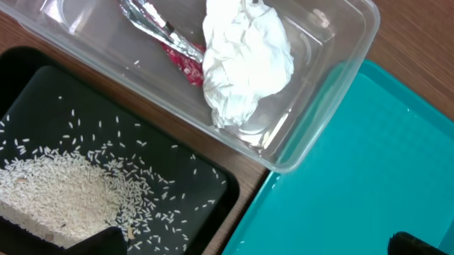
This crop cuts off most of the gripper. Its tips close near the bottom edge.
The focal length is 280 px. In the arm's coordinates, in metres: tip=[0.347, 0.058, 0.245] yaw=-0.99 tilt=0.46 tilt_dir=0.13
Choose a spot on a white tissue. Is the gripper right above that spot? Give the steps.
White tissue: pixel (249, 59)
Going straight down, the gripper lands at: (216, 163)
Offset right in the picture ≈ 0.032 m
Offset up in the picture ≈ 0.116 m
Picture right, in the arm's axes = (cos(yaw), sin(yaw)) = (cos(-0.99), sin(-0.99)) = (0.549, -0.836)
Picture up, in the arm's axes = (-sin(yaw), cos(yaw)) = (0.836, 0.549)
Move = offset right × picture right + offset up × picture up = 0.032 × (0.549, -0.836) + 0.116 × (0.836, 0.549) = (0.115, 0.037) m
Target = tip + move = (0.347, 0.058) + (0.115, 0.037) = (0.462, 0.095) m
Distance to move = √(0.115² + 0.037²) = 0.121 m
Lined up (within 0.02 m)? 0.121 ≥ 0.02, so no
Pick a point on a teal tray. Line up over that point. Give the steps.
Teal tray: pixel (394, 175)
Going straight down, the gripper lands at: (216, 163)
Offset right in the picture ≈ 0.250 m
Offset up in the picture ≈ -0.022 m
Picture right, in the arm's axes = (cos(yaw), sin(yaw)) = (cos(-0.99), sin(-0.99)) = (0.549, -0.836)
Picture up, in the arm's axes = (-sin(yaw), cos(yaw)) = (0.836, 0.549)
Move = offset right × picture right + offset up × picture up = 0.250 × (0.549, -0.836) + (-0.022) × (0.836, 0.549) = (0.119, -0.221) m
Target = tip + move = (0.347, 0.058) + (0.119, -0.221) = (0.466, -0.163) m
Distance to move = √(0.119² + (-0.221)²) = 0.251 m
Lined up already (within 0.02 m)? 0.251 ≥ 0.02, so no
